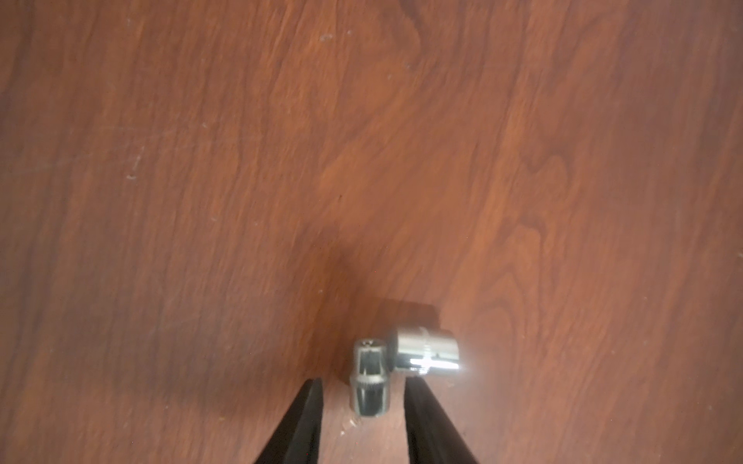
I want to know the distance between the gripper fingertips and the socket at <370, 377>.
About 4 mm.
